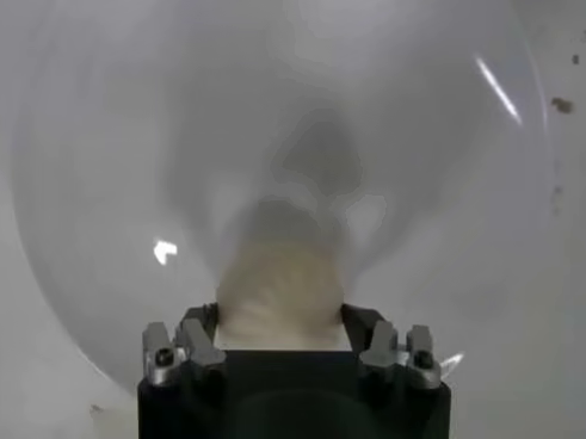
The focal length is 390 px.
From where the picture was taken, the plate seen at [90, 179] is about 22.1 cm away.
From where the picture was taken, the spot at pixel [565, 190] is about 27.5 cm away.
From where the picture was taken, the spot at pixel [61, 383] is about 24.6 cm away.
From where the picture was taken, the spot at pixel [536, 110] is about 24.8 cm away.
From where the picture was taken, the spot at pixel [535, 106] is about 24.7 cm away.
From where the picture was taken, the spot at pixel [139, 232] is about 23.5 cm away.
